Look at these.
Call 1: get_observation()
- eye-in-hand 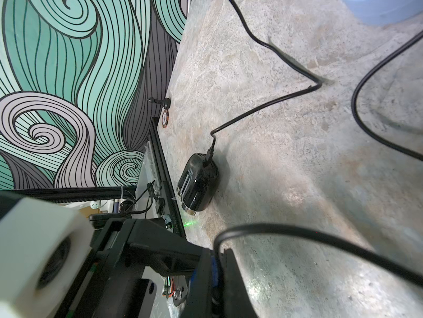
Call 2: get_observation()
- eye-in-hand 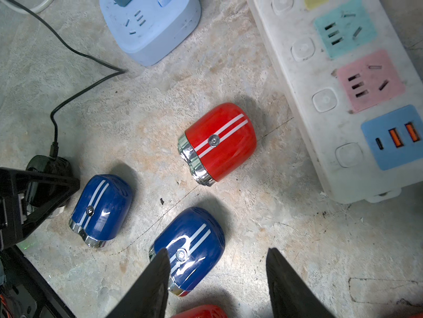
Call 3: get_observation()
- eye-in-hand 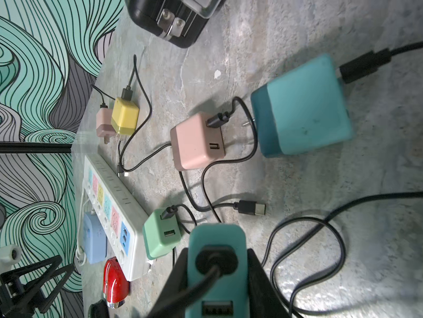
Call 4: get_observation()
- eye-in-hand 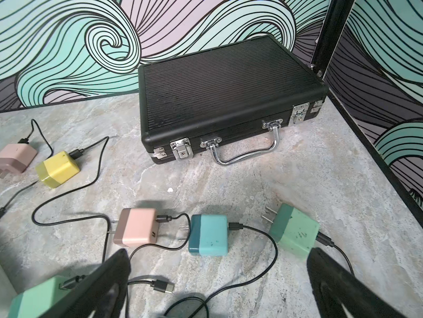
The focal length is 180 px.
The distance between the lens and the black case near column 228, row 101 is 11 inches.
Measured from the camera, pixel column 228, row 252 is 9 inches away.
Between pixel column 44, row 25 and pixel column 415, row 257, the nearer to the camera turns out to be pixel column 415, row 257.
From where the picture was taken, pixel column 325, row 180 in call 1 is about 5 inches away.
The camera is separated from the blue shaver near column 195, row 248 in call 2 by 6 inches.
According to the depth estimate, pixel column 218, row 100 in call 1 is 9 inches from the camera.
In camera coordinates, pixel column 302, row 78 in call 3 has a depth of 3 inches.
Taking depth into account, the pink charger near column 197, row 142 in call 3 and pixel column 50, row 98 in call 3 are 25 inches apart.
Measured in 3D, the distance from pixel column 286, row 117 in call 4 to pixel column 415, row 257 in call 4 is 9 inches.
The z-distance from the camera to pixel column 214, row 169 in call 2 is 6 inches.
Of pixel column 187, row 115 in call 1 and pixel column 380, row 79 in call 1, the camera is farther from pixel column 187, row 115 in call 1.
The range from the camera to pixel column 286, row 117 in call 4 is 12 inches.
